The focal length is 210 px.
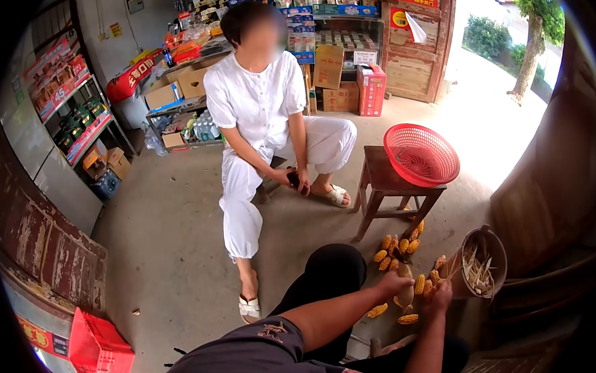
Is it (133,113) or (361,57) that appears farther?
(133,113)

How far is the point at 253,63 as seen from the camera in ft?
2.30

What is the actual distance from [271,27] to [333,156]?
2.023ft

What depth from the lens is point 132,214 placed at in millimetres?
1287

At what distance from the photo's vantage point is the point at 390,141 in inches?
28.96

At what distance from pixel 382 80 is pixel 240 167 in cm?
138.1

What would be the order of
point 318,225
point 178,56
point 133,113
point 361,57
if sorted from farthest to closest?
point 133,113 → point 361,57 → point 178,56 → point 318,225

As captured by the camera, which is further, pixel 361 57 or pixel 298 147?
pixel 361 57

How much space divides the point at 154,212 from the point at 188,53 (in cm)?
130.1

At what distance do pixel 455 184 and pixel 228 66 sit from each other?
5.544 feet

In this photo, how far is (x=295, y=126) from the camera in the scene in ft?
3.07

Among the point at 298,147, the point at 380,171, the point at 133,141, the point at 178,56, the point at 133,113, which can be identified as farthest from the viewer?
the point at 133,141

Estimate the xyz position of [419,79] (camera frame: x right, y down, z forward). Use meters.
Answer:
(1.352, -1.186, 1.769)

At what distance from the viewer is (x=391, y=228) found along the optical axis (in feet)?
3.51

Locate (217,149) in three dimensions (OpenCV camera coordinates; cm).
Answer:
(-70.4, -32.4, 169.2)

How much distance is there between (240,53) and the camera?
65.2cm

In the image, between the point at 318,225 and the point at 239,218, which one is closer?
the point at 239,218

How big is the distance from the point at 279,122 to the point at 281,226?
0.57 m

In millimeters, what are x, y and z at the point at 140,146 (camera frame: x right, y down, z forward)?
(-1915, -466, 1925)

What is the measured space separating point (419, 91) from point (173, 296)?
9.584ft

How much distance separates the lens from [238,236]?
0.78 metres

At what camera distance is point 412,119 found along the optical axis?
1846mm

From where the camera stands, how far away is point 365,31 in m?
1.78
